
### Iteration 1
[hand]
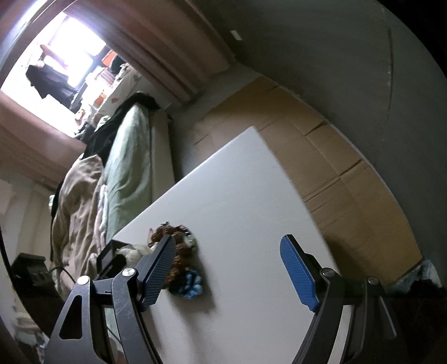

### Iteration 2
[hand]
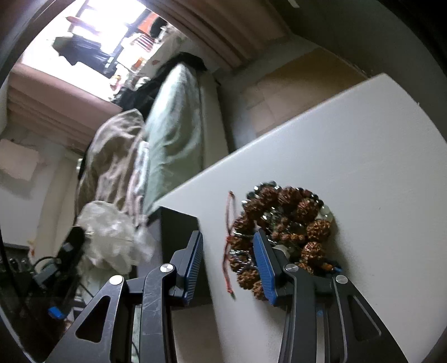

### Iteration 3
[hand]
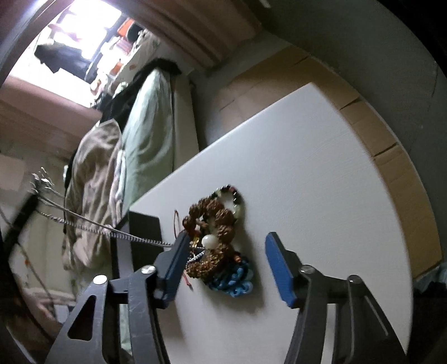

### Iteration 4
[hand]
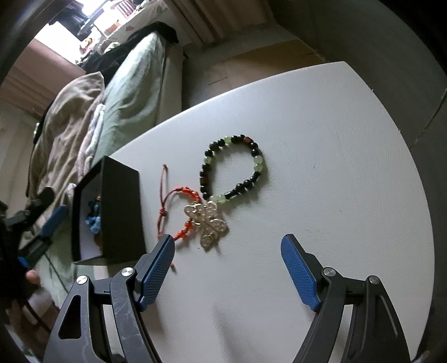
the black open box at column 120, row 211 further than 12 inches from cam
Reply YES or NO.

NO

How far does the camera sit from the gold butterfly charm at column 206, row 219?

6 inches

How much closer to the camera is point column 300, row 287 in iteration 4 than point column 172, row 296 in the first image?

6 inches

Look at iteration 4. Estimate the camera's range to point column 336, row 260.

4 inches

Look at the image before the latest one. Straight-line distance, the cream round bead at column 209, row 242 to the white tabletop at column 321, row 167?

5 inches

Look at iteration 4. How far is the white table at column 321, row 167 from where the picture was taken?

5 inches

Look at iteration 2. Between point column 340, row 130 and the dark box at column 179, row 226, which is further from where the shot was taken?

The dark box at column 179, row 226

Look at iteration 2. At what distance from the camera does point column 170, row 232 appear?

7 inches

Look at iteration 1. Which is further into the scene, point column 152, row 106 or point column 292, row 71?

Point column 152, row 106

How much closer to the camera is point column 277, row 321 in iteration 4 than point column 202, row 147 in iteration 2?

20 inches

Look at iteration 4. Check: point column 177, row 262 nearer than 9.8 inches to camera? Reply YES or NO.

YES

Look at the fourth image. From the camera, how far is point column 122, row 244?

6 inches

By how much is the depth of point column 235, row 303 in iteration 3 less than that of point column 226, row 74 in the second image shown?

44 inches

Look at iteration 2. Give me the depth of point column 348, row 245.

4 inches

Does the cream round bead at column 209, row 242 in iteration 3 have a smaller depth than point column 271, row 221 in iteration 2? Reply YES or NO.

NO

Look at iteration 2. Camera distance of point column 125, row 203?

16 inches

